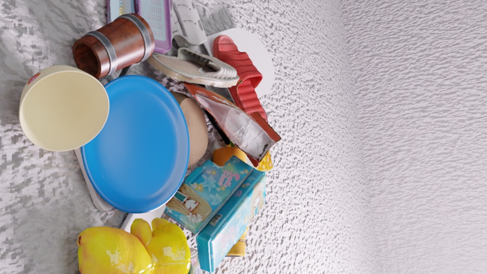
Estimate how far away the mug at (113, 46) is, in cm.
78.6
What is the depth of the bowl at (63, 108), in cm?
66.1
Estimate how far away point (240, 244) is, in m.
1.039
